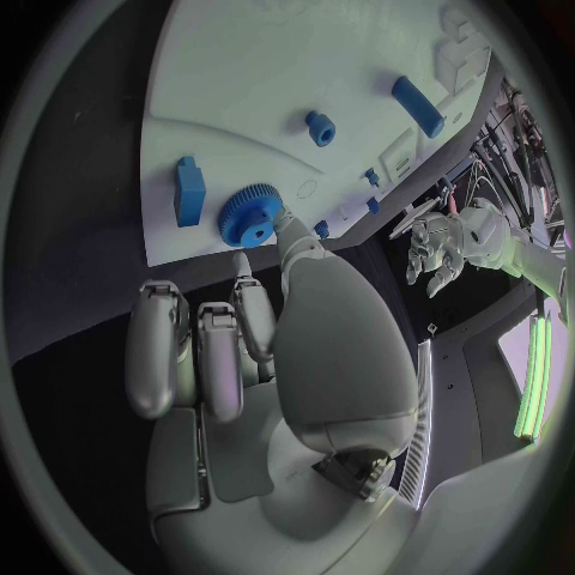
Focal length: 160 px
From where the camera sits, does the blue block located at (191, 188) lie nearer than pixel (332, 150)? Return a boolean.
true
